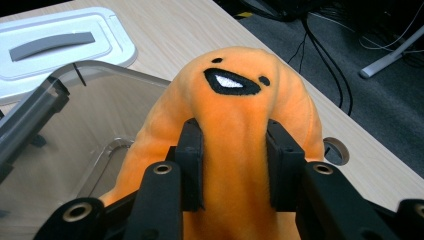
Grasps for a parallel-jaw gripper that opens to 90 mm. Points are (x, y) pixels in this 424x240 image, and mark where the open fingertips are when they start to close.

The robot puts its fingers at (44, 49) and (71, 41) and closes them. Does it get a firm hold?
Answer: No

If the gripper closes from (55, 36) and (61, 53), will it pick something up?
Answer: Yes

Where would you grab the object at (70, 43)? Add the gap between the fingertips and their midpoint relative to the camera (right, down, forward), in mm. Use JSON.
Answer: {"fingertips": [[64, 32], [64, 57]], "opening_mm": 63, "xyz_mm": [-260, -133, 380]}

